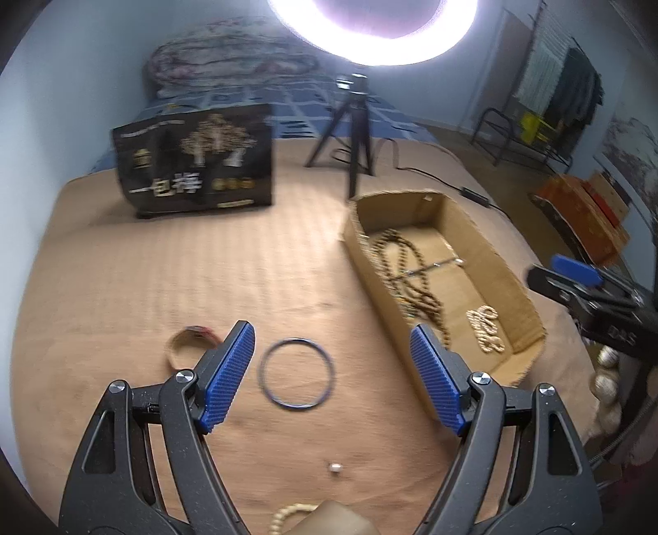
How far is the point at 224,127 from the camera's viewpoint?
26.5cm

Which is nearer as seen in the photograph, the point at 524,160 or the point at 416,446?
the point at 416,446

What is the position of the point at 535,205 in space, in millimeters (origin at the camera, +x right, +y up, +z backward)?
(1397, 368, -1271)

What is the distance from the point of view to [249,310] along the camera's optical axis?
0.842ft

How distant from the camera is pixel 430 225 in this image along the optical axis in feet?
1.229

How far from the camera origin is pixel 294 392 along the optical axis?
21.1 cm

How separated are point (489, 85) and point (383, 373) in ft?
7.833

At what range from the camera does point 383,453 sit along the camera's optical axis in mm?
182

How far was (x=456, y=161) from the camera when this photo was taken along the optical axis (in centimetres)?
59.2

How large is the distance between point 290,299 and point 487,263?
0.259 meters

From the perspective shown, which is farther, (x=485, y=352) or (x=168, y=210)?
(x=168, y=210)

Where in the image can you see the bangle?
(296, 374)

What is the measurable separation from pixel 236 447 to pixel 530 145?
2.438 m

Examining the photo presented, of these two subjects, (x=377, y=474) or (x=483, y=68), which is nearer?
(x=377, y=474)

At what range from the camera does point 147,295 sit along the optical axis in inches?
9.52

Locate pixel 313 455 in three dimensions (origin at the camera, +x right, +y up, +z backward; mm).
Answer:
(-14, -174, -176)

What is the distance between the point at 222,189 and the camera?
31.6 centimetres

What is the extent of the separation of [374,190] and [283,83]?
80.7 centimetres
